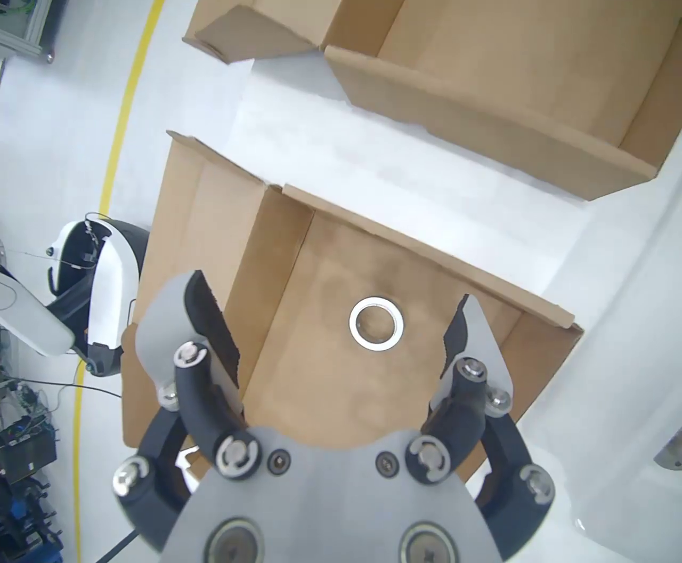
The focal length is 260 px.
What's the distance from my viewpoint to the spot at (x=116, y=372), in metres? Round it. 1.14 metres
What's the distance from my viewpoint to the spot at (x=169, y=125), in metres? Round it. 1.19 metres
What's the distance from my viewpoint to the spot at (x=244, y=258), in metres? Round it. 0.21 metres
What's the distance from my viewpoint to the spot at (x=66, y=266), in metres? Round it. 1.11 metres
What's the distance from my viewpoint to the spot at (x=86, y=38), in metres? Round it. 1.35 metres
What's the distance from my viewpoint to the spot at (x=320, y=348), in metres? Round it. 0.27 metres
